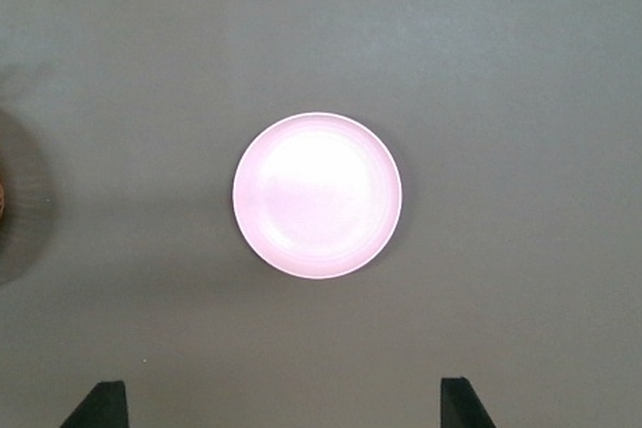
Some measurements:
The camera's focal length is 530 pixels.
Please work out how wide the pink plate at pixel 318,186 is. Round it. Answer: about 20 centimeters
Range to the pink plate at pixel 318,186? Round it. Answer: about 63 centimeters
